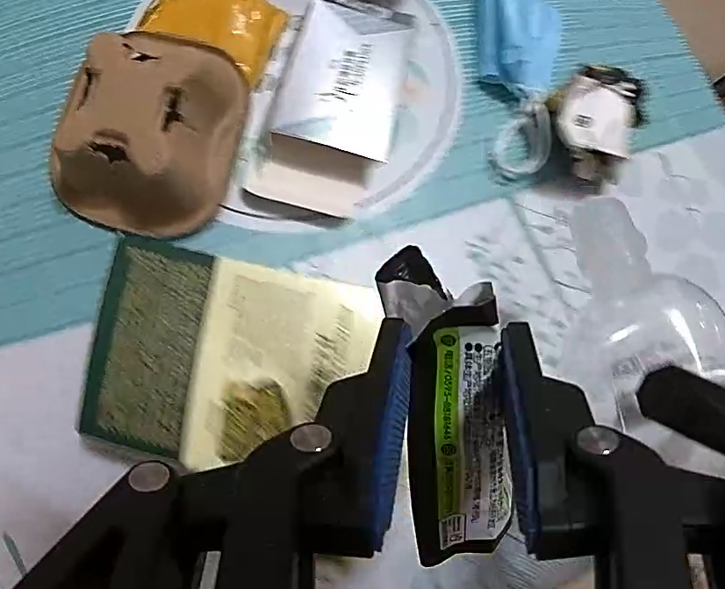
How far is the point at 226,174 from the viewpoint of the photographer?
0.257 meters

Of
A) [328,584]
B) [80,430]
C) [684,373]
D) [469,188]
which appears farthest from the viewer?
[469,188]

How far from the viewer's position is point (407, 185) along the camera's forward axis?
288mm

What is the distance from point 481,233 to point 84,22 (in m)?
0.273

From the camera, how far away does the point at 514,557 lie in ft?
0.847

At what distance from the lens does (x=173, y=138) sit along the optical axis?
8.74 inches

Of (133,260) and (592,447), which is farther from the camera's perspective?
(133,260)

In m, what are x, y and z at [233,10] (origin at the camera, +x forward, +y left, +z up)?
(0.261, 0.076, 0.149)

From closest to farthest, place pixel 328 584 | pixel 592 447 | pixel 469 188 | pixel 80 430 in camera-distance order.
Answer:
pixel 592 447, pixel 80 430, pixel 328 584, pixel 469 188

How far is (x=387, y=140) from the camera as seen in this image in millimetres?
290

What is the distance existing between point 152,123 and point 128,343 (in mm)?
93

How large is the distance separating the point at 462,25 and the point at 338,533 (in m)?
0.328

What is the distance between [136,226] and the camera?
25.1 cm

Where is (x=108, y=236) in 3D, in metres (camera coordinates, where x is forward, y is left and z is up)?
(0.257, 0.132, 0.024)

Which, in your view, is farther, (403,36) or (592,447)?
(403,36)

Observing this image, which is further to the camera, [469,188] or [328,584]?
[469,188]

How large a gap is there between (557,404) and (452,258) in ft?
0.653

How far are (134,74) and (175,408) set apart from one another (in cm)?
14.4

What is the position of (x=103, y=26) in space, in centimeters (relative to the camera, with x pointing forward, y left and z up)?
(27.4, 16.6, 15.0)

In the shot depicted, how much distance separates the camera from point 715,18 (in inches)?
55.52

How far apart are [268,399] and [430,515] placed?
0.402ft

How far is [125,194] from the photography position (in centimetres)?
23.6

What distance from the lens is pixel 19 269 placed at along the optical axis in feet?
0.802
